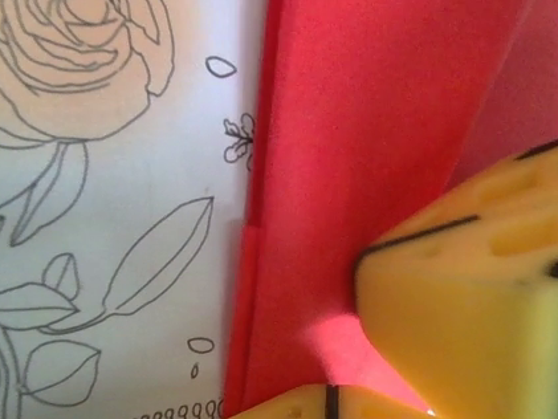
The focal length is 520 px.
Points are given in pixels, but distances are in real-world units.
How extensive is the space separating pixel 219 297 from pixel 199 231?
0.036 ft

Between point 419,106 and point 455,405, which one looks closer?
point 455,405

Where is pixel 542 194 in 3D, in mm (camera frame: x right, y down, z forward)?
(40, -2, 75)

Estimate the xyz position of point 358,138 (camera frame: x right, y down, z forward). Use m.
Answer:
(0.013, -0.012, 0.084)

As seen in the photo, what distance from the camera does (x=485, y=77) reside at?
0.326 feet

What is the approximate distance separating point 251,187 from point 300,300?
0.020 m

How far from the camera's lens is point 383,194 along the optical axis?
0.090 metres

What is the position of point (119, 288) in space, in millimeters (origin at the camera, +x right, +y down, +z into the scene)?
(-21, 10, 70)

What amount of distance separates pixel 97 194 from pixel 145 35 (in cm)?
2.1

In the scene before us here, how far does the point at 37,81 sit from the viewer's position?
0.061 metres

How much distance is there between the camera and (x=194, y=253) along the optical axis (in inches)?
2.96

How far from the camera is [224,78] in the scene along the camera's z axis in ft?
0.244

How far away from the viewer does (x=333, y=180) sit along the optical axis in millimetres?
83

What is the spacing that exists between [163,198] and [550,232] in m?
0.053

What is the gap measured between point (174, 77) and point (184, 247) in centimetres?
2.3

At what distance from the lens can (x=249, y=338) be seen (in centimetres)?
8.2

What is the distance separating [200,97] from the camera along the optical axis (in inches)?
2.86

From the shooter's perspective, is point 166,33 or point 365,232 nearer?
point 166,33

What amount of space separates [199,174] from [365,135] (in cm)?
2.9

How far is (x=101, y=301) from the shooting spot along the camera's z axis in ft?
0.225
